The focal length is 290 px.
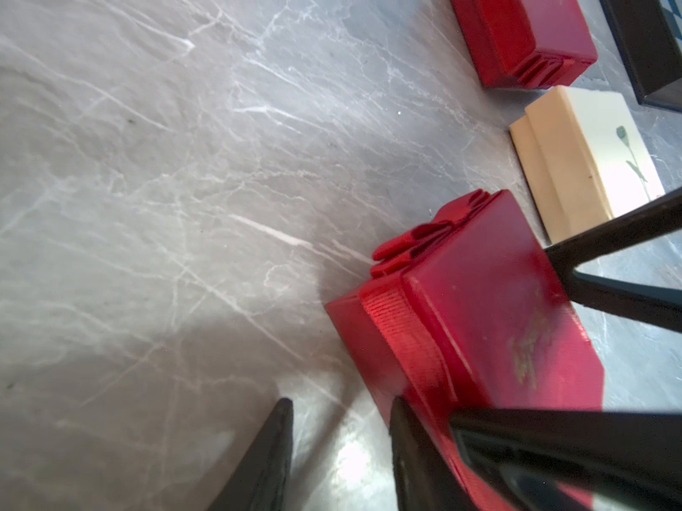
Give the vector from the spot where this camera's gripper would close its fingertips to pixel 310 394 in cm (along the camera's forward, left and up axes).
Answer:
(0.9, 1.2, 0.2)

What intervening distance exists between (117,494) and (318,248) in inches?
3.54

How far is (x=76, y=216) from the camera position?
0.086 m

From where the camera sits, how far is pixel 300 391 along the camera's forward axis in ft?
0.340

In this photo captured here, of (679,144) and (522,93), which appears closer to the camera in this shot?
(522,93)

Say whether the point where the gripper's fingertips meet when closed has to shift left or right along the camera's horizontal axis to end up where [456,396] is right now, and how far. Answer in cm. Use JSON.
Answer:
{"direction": "right", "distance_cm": 2.9}

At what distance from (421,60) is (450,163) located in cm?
6.3

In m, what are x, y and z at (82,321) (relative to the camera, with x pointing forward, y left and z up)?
(0.082, 0.073, -0.018)

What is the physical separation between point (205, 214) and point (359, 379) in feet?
0.270

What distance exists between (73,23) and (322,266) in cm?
11.5

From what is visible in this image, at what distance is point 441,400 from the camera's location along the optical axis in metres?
0.077

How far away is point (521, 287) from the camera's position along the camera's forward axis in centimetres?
10.2

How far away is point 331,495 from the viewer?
102mm

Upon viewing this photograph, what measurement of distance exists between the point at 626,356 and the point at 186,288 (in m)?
0.277

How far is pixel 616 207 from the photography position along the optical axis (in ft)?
0.514

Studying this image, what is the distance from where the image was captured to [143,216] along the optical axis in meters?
0.094

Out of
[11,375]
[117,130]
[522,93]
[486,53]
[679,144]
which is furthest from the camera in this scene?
[679,144]

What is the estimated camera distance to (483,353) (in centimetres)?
7.8

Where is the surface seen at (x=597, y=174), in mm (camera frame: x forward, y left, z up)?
(157, -142, 42)

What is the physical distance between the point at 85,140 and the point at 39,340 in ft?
0.187

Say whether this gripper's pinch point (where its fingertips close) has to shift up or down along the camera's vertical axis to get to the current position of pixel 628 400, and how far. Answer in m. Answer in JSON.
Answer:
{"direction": "down", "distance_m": 0.041}

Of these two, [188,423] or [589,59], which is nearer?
[188,423]

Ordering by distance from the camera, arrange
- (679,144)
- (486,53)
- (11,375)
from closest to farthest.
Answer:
(11,375) < (486,53) < (679,144)

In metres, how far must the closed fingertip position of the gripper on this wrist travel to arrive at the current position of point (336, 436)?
0.017

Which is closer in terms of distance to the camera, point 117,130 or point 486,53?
point 117,130

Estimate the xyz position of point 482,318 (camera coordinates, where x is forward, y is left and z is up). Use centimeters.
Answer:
(8.3, -4.1, -1.7)

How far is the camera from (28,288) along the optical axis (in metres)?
0.079
